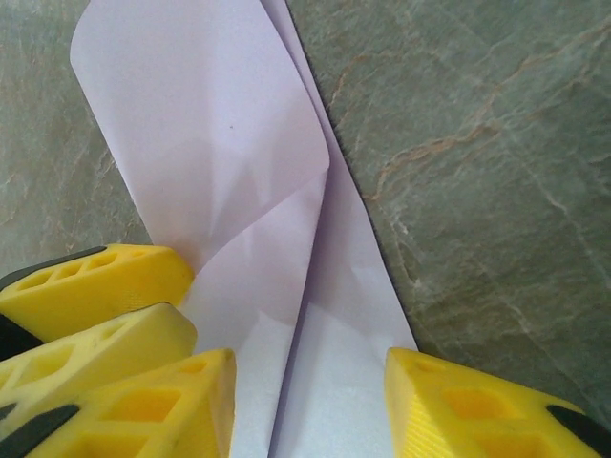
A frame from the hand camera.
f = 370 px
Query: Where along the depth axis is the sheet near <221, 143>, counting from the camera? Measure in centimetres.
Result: 12.1 centimetres from the camera.
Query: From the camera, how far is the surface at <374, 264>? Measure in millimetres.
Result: That's 96 millimetres.
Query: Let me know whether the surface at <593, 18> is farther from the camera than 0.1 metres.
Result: no
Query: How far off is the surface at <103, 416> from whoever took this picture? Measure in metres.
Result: Approximately 0.062 metres.
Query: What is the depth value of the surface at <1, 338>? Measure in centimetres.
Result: 12.5 centimetres from the camera.
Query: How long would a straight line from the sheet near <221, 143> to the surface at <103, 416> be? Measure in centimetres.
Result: About 8.4 centimetres, straight-line.
